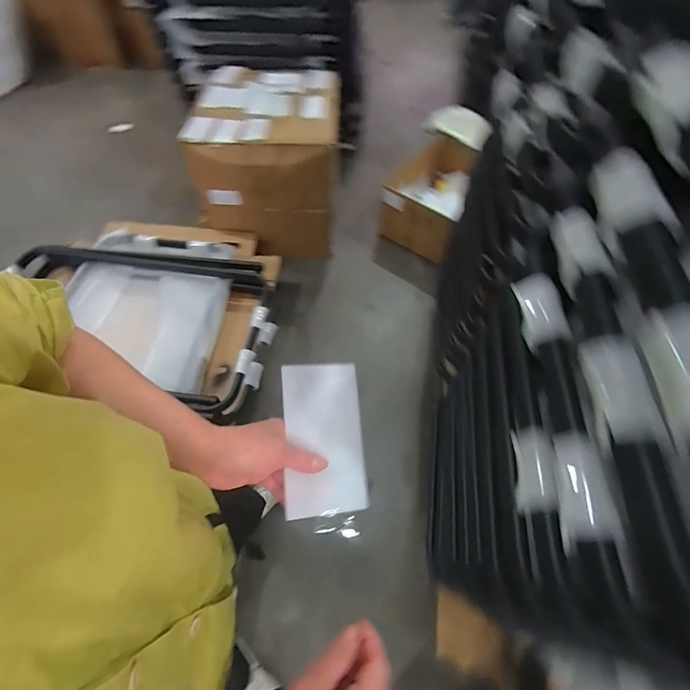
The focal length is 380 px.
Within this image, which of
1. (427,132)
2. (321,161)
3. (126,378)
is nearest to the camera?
(126,378)

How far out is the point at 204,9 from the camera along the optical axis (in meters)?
1.635

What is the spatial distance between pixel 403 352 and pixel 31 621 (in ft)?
4.768

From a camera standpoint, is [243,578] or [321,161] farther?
[321,161]

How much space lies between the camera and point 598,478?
34.9 centimetres

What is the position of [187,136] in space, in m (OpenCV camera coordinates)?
(-0.582, -0.772, 1.410)

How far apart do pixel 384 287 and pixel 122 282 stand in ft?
3.607

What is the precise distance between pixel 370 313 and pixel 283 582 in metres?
1.069

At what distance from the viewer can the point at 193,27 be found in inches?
66.57

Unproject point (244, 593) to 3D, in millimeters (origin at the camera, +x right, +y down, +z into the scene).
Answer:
(-277, 683, 1044)

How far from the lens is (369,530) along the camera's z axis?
1.115 meters

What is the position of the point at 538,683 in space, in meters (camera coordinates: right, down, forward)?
(0.399, 0.697, 0.783)

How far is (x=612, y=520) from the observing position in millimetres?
330

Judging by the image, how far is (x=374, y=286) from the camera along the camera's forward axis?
176.7cm

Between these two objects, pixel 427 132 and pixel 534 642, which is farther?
pixel 427 132

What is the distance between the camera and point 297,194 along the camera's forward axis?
1.577 metres

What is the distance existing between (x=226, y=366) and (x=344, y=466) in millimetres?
1043

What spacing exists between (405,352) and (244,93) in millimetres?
1262

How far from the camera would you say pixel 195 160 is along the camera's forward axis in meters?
1.456

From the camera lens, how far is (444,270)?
1.678m

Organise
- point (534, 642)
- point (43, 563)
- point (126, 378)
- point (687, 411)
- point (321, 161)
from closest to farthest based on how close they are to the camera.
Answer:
1. point (43, 563)
2. point (687, 411)
3. point (126, 378)
4. point (534, 642)
5. point (321, 161)

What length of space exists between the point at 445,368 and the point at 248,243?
3.449 feet

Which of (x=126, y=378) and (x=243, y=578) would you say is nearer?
(x=126, y=378)
